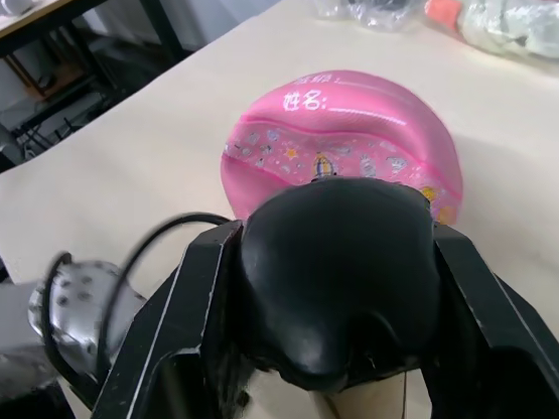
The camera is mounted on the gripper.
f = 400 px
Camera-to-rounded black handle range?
6.3 centimetres
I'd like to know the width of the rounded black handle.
3.3 centimetres
